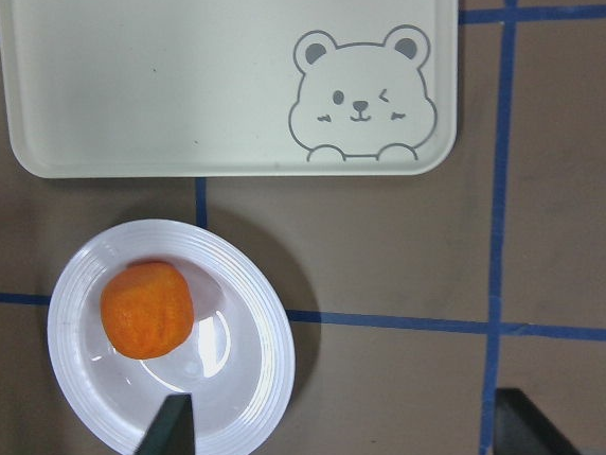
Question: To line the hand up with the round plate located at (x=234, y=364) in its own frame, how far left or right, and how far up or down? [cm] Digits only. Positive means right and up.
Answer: -7.5, -9.1

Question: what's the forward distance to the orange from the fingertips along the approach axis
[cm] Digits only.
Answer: 21.7

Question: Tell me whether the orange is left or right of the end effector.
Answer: left

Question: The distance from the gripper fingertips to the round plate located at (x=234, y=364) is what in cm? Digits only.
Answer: 29.1

